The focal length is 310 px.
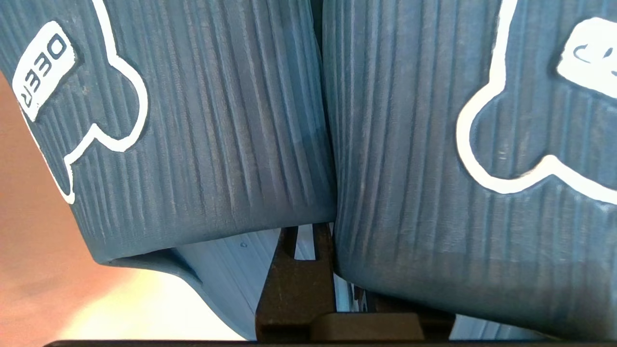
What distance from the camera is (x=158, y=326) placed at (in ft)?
1.126

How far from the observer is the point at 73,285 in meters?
0.302

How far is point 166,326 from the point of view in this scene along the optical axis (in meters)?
0.344

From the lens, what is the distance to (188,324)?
344 millimetres

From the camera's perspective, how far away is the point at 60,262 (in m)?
0.279

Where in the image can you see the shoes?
(207, 125)
